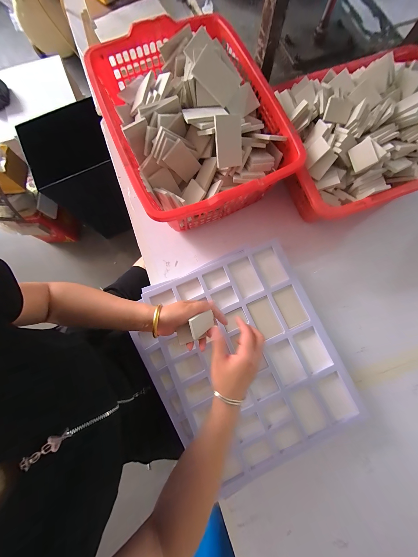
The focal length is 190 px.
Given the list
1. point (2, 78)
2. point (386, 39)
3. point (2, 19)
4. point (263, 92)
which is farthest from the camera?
point (2, 19)

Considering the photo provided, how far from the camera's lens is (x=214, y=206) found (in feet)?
1.247

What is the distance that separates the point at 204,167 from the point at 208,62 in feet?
0.623

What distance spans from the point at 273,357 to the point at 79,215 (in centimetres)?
133.6

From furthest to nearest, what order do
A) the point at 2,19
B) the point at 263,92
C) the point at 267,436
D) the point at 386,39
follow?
the point at 2,19
the point at 386,39
the point at 263,92
the point at 267,436

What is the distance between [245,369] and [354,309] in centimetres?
38.4

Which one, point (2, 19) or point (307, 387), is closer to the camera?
point (307, 387)

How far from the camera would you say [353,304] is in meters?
0.506

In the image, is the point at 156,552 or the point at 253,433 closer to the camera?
the point at 156,552

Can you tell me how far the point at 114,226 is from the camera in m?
1.345

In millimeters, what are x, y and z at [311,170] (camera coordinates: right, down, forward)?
(225, -237, 426)

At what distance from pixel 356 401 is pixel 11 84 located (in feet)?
7.112

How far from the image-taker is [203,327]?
357mm

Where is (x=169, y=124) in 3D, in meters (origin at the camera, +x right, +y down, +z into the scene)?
(-0.083, -0.319, 0.403)

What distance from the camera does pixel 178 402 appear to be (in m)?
0.421

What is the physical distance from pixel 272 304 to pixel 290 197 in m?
0.304

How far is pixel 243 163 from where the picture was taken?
425 mm

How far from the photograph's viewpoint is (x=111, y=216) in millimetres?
1286

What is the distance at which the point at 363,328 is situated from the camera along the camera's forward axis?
0.498 metres

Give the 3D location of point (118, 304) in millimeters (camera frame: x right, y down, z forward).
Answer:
(-166, 47, 354)

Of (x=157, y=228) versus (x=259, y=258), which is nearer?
(x=259, y=258)

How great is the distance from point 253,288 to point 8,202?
121.0cm

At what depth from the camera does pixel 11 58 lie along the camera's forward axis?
155.0 cm
